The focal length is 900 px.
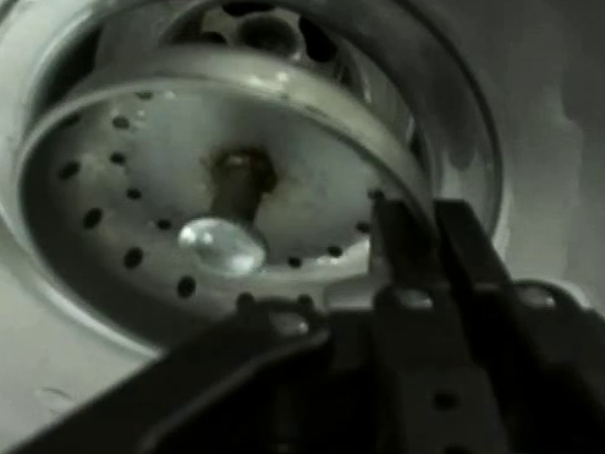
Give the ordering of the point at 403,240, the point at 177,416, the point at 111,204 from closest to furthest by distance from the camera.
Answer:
the point at 177,416
the point at 403,240
the point at 111,204

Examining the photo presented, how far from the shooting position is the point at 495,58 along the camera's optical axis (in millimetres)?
162

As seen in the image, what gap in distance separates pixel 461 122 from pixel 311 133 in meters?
0.029

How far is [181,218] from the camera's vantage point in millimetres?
195

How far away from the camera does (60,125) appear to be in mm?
174

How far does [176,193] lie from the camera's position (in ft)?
0.625

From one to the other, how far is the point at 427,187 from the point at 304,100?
28 mm

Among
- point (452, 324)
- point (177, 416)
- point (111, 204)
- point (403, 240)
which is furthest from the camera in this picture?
point (111, 204)

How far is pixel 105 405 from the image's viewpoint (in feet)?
0.341

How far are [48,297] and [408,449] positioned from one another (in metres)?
0.146

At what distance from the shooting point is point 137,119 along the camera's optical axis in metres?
0.178

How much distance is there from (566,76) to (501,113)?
1.4 centimetres

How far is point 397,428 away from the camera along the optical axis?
0.312 feet

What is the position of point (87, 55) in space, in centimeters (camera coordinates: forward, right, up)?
(17.6, -4.3, 3.4)

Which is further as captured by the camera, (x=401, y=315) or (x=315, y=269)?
(x=315, y=269)

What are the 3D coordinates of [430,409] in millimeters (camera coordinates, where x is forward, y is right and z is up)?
(98, 14, -19)

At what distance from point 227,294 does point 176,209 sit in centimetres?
2.5

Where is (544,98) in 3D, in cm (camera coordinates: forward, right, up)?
(16.6, 4.4, 2.4)

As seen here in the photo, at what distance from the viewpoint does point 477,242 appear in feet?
0.492

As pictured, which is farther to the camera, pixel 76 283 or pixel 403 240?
pixel 76 283

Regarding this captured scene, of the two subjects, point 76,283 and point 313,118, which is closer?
point 313,118

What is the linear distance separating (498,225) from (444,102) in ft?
0.105

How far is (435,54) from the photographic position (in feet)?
0.538
